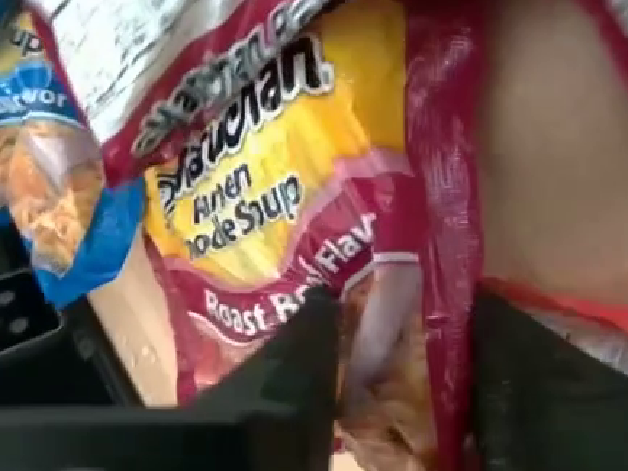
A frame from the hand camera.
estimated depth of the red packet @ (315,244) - 4 inches
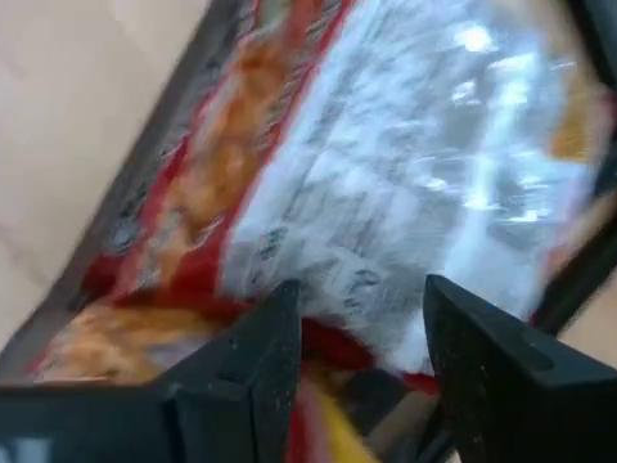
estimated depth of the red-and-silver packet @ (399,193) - 4 inches
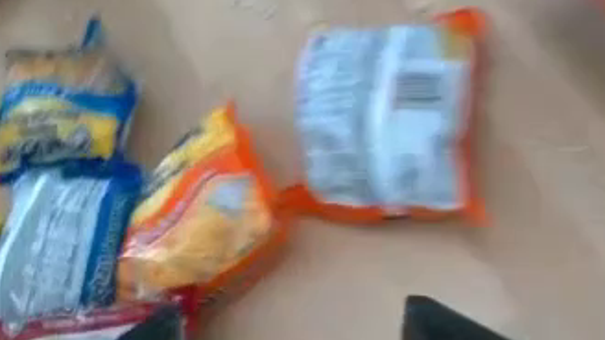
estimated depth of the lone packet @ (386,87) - 13 inches
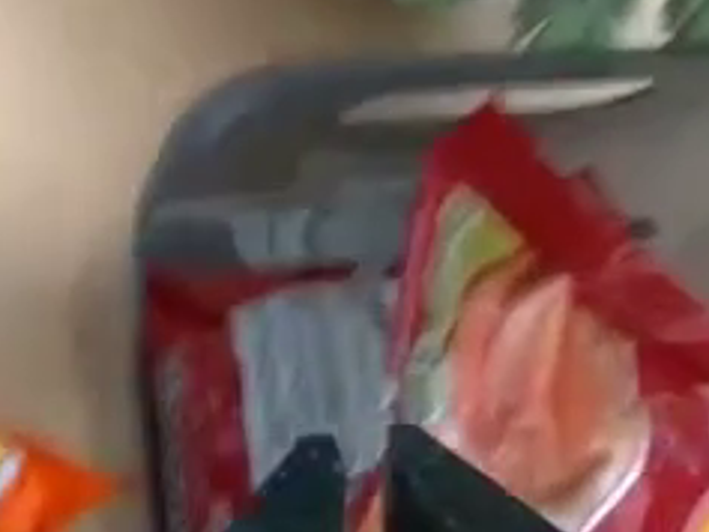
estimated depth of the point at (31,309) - 7 inches
